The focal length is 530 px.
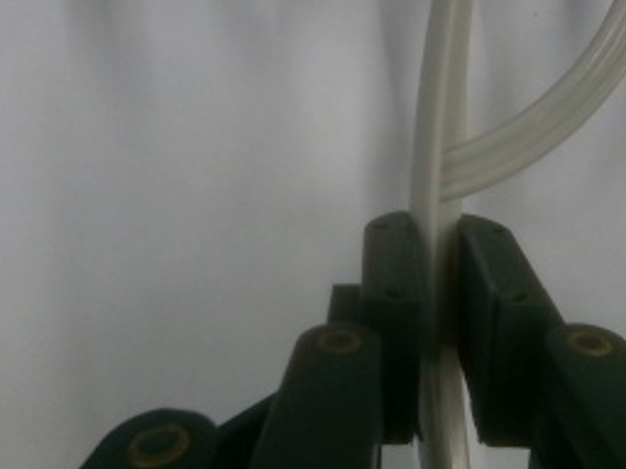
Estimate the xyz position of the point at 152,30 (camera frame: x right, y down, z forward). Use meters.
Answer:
(-0.041, -0.053, 0.143)

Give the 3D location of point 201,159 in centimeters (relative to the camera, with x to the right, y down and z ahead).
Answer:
(-2.8, -1.9, 14.0)

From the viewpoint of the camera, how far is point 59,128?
145 mm

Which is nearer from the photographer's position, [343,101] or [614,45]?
[614,45]

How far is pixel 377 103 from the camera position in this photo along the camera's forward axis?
0.443ft

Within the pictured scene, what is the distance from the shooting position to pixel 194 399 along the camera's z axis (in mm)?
138

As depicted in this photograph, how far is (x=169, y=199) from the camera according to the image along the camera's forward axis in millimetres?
141

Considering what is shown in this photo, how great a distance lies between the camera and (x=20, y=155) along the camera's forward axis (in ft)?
0.48

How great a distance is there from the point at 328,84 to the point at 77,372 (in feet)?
0.32

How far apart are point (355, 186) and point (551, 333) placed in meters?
0.08

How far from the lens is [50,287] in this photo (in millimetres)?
144

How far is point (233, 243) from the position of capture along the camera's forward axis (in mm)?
139

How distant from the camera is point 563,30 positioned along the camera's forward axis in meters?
0.13

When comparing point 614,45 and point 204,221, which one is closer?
point 614,45

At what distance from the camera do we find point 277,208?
0.451 feet

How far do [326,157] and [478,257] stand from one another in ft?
0.21

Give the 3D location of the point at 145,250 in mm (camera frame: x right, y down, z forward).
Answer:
(-42, 4, 141)

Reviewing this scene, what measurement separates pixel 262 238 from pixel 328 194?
2.0 cm

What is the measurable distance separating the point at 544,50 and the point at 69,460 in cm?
15.9

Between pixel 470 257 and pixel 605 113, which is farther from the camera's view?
pixel 605 113
